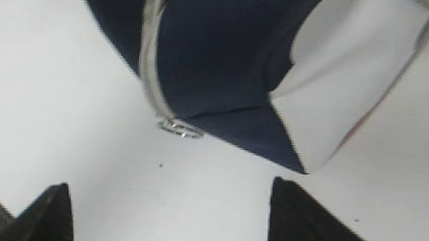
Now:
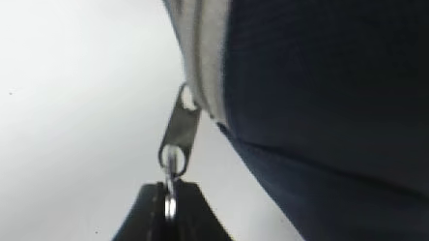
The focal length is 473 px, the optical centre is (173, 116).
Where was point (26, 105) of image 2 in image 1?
[63, 141]
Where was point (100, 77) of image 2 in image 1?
[105, 108]
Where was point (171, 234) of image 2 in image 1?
on the gripper
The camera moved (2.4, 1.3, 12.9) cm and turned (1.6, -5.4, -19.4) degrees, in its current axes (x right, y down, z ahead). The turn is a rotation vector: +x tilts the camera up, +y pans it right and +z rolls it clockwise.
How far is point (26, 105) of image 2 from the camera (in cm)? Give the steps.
Match in image 1: (63, 141)
Lens distortion: small
Without the rotation = (63, 141) rotated by (-1.6, 5.4, 19.4) degrees = (104, 124)
Parallax in x = 104 - 26 = 78 px
Pixels from centre = 104 - 173 = -69 px
Depth = (focal length · move right - pixels from centre · move ahead) / parallax = (473 · 2.4 - (-69) · 12.9) / 78 = (1135.2 - (-890.1)) / 78 = 2025.3 / 78 = 26.0 cm
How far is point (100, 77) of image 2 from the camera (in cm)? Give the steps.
Match in image 1: (105, 108)
Lens distortion: small
Without the rotation = (105, 108) rotated by (-1.6, 5.4, 19.4) degrees = (153, 106)
Parallax in x = 153 - 100 = 53 px
Pixels from centre = 153 - 173 = -20 px
Depth = (focal length · move right - pixels from centre · move ahead) / parallax = (473 · 2.4 - (-20) · 12.9) / 53 = (1135.2 - (-258)) / 53 = 1393.2 / 53 = 26.3 cm
